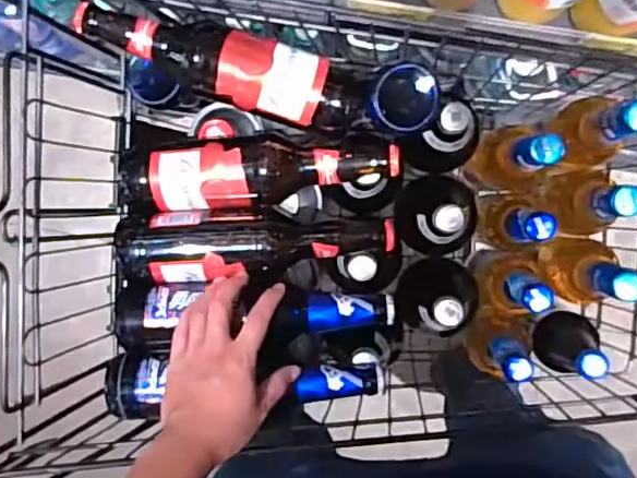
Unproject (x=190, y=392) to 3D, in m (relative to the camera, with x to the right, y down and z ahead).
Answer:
(-0.108, 0.127, 0.508)

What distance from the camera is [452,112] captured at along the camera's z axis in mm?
591

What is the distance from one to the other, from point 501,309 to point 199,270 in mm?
337

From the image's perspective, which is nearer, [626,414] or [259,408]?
[259,408]

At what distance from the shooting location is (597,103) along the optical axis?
68.6cm

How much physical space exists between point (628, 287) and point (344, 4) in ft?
1.349

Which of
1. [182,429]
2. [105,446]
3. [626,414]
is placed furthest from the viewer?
[626,414]

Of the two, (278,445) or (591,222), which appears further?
(591,222)

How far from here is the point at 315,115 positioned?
564 millimetres

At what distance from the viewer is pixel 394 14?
2.348ft

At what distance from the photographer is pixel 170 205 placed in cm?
58.5

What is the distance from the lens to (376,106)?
558 millimetres

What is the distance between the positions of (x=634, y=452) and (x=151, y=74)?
1.180 metres

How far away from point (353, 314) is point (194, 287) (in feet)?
0.511

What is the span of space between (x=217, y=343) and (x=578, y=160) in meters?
0.415

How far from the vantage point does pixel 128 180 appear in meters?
0.598

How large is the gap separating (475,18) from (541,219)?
259mm

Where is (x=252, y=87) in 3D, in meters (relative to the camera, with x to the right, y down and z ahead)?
(-0.060, -0.133, 0.546)

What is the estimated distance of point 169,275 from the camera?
582 millimetres

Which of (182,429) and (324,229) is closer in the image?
(182,429)

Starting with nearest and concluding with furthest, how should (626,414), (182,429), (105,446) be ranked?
(182,429), (105,446), (626,414)

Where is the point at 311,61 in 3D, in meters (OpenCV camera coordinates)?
(-0.009, -0.157, 0.557)

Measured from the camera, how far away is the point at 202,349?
20.85 inches
